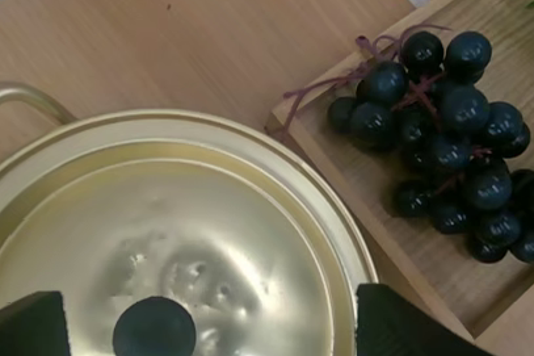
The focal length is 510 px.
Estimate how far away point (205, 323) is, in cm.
18.5
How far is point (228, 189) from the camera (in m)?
0.203
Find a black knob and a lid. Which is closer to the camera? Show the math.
Black knob: at (154, 336), depth ≈ 15.9 cm
Lid: at (238, 279), depth ≈ 19.2 cm
Comparison: 15.9 < 19.2
Closer to the camera: black knob
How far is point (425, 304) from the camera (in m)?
0.249
